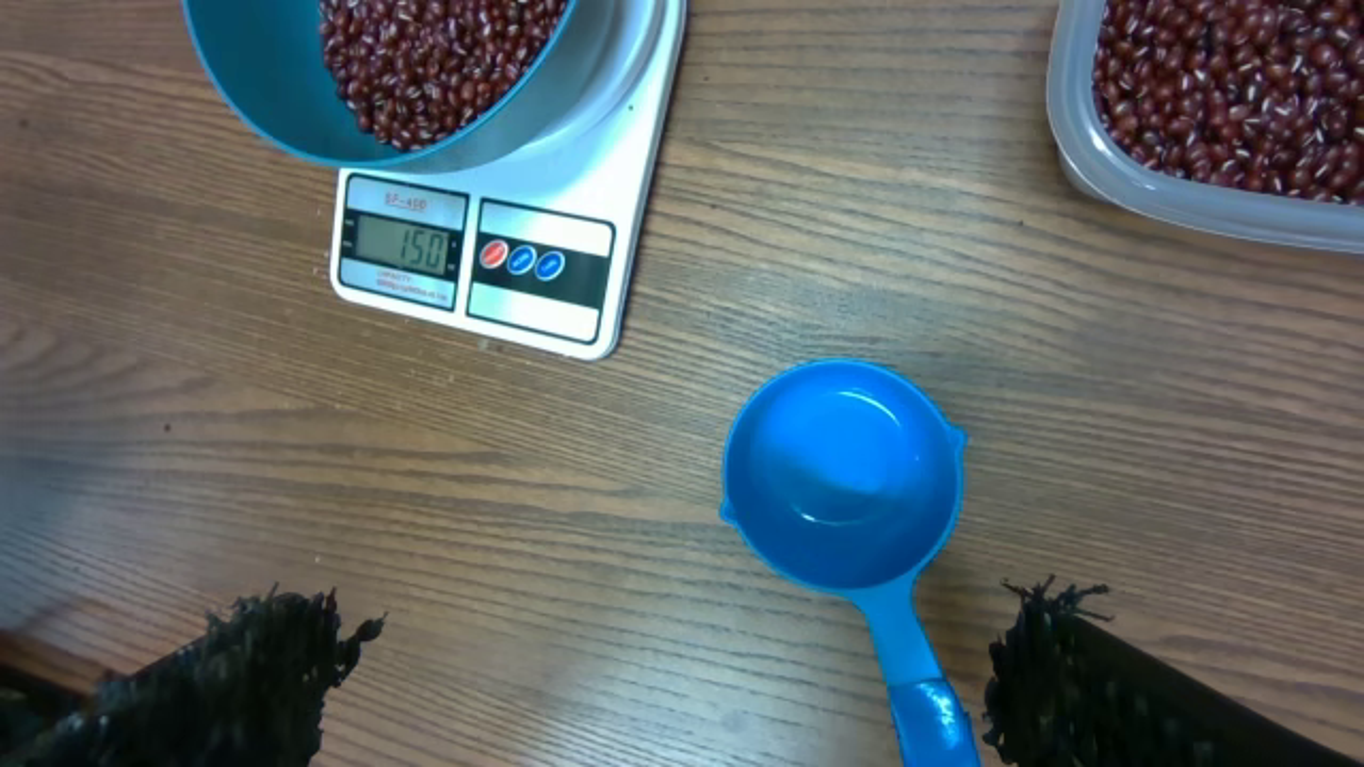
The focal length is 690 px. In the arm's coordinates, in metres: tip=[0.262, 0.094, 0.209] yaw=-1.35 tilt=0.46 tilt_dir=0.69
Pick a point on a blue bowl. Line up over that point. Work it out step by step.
Blue bowl: pixel (258, 39)
Spot straight below the gripper: (777, 456)
Gap right in the picture ~ -0.209 m
Gap up in the picture ~ 0.168 m
Picture right, in the arm's axes = (cos(yaw), sin(yaw)) = (cos(-1.35), sin(-1.35)) = (0.219, -0.976)
Picture up, in the arm's axes = (-sin(yaw), cos(yaw)) = (0.976, 0.219)
Move = gap right * picture right + gap up * picture up = -0.209 * (0.219, -0.976) + 0.168 * (0.976, 0.219) = (0.118, 0.241) m
New position = tip + move = (0.262, 0.094) + (0.118, 0.241) = (0.380, 0.335) m
Distance to move = sqrt(0.118**2 + 0.241**2) = 0.268 m
Lined up before the move (within 0.02 m)? 0.268 >= 0.02, so no
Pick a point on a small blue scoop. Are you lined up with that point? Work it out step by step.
Small blue scoop: pixel (845, 448)
Spot straight below the gripper: (777, 456)
Gap right in the picture ~ 0.026 m
Gap up in the picture ~ 0.003 m
Picture right, in the arm's axes = (cos(yaw), sin(yaw)) = (cos(-1.35), sin(-1.35)) = (0.219, -0.976)
Picture up, in the arm's axes = (-sin(yaw), cos(yaw)) = (0.976, 0.219)
Move = gap right * picture right + gap up * picture up = 0.026 * (0.219, -0.976) + 0.003 * (0.976, 0.219) = (0.009, -0.025) m
New position = tip + move = (0.262, 0.094) + (0.009, -0.025) = (0.271, 0.069) m
Distance to move = sqrt(0.009**2 + (-0.025)**2) = 0.027 m
Lined up (within 0.02 m)? 0.027 >= 0.02, so no
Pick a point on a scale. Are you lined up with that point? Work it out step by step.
Scale: pixel (484, 248)
Spot straight below the gripper: (777, 456)
Gap right in the picture ~ -0.139 m
Gap up in the picture ~ 0.091 m
Picture right, in the arm's axes = (cos(yaw), sin(yaw)) = (cos(-1.35), sin(-1.35)) = (0.219, -0.976)
Picture up, in the arm's axes = (-sin(yaw), cos(yaw)) = (0.976, 0.219)
Move = gap right * picture right + gap up * picture up = -0.139 * (0.219, -0.976) + 0.091 * (0.976, 0.219) = (0.058, 0.156) m
New position = tip + move = (0.262, 0.094) + (0.058, 0.156) = (0.320, 0.250) m
Distance to move = sqrt(0.058**2 + 0.156**2) = 0.166 m
Lined up (within 0.02 m)? 0.166 >= 0.02, so no
